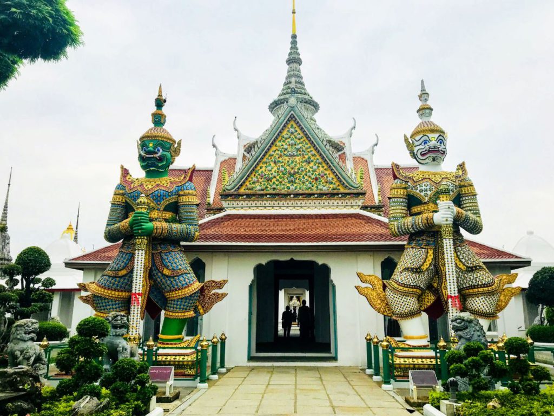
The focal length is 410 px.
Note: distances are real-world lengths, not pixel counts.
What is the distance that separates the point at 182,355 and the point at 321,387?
239 centimetres

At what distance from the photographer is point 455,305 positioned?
646 cm

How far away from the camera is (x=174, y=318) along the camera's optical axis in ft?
24.2

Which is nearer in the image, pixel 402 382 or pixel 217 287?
pixel 402 382

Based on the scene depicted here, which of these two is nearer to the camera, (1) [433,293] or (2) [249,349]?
(1) [433,293]

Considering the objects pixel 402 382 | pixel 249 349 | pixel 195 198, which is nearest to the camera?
pixel 402 382

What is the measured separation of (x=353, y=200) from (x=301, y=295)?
731 inches

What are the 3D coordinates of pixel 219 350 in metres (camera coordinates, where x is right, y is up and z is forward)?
(-1.28, -3.18, 9.15)

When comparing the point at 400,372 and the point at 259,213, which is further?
the point at 259,213

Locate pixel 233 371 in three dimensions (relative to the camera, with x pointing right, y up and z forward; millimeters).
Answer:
(-894, -3361, 8398)

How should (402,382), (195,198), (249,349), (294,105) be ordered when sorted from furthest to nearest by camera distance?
(294,105) → (249,349) → (195,198) → (402,382)

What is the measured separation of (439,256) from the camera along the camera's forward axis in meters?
7.10

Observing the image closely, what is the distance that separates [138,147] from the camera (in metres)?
8.02

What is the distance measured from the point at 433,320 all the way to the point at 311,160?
17.7 ft

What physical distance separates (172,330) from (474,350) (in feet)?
16.2

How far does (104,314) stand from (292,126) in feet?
23.5

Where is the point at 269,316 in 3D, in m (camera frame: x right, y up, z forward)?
(-0.26, -3.56, 13.43)

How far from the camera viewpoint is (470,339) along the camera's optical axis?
544cm

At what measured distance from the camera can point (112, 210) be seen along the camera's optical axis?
7.80 metres

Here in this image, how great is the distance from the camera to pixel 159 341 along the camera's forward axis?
24.2ft

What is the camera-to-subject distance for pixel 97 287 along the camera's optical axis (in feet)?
23.6

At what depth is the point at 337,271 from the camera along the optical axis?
375 inches

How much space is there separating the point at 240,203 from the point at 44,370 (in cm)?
617
